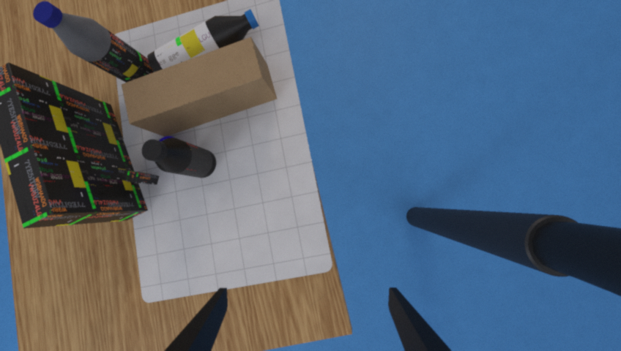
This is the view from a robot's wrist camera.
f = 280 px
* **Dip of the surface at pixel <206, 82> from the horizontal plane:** 0 degrees
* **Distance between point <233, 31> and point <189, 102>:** 15.4 cm
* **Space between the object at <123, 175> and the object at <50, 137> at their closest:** 1.0 cm
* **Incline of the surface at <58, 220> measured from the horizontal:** 90 degrees
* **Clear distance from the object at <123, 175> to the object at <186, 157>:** 6.2 cm
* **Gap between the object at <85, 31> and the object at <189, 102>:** 3.8 cm
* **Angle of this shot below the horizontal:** 80 degrees
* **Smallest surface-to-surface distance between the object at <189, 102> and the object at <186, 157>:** 4.6 cm
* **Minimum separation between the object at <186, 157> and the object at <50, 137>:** 10.5 cm
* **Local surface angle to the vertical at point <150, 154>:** 90 degrees
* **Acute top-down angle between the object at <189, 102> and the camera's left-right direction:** 16 degrees
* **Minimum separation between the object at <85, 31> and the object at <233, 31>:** 1.8 cm
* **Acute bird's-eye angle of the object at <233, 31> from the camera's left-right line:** 26 degrees
